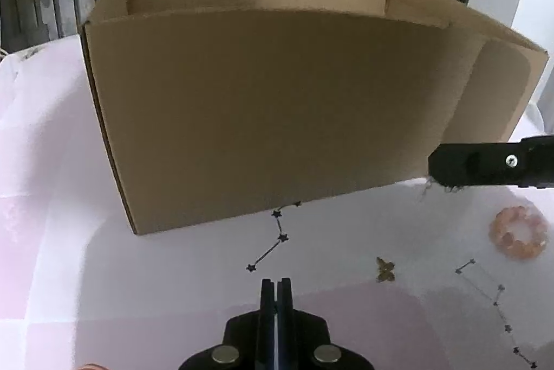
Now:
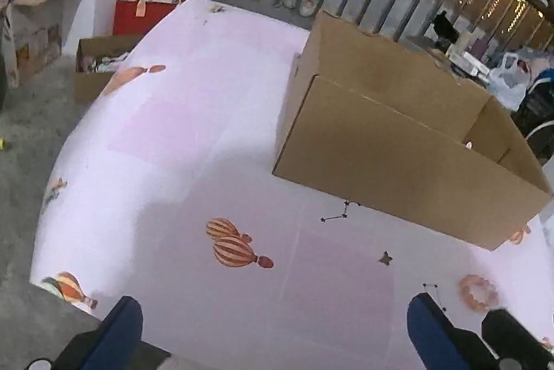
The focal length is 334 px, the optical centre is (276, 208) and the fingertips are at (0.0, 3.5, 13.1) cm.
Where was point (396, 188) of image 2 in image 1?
[347, 138]
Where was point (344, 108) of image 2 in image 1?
[162, 50]
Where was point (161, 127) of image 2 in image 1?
out of view
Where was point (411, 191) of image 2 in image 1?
[377, 130]
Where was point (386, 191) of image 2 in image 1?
[333, 152]
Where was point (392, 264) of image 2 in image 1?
[398, 273]
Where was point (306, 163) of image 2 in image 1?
[175, 182]
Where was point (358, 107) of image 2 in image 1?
[185, 35]
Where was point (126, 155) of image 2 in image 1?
out of view
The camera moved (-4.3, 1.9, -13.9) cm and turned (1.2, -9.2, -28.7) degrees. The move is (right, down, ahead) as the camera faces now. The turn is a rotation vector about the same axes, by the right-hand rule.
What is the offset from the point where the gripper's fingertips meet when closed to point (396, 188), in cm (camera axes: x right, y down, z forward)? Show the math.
In image 1: (347, 138)
Lens distortion: too large to triangulate
Depth by eye ≈ 30.2 cm
Right of the camera ≈ 11.4 cm
Down from the camera ≈ -1.9 cm
From the fingertips = (right, down, depth) − fingertips = (11.4, -1.9, 30.2) − (0.0, 3.5, 13.1) = (11.4, -5.4, 17.1) cm
If I closed now, would that point be between the fingertips? no
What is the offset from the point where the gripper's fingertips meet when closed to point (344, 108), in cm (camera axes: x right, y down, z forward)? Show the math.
In image 1: (162, 50)
Lens distortion: large, but it has little effect on this depth
Without the rotation = (162, 50) rotated by (-1.2, 9.2, 28.7) degrees = (302, 40)
Shift in y = 40 − 108 = -68 px
Pixels from centre = 40 − 208 = -168 px
Depth = (focal length × move down − pixels from centre × move ahead) ÷ shift = (334 × 1.9 − (-168) × (-13.9)) ÷ (-68) = (634.6 − 2335.2) ÷ (-68) = -1700.6 ÷ (-68) = 25.0 cm
Right of the camera ≈ 5.3 cm
Down from the camera ≈ -7.9 cm
From the fingertips = (right, down, depth) − fingertips = (5.3, -7.9, 25.0) − (0.0, 3.5, 13.1) = (5.3, -11.4, 11.9) cm
If I closed now, would that point be between the fingertips? no
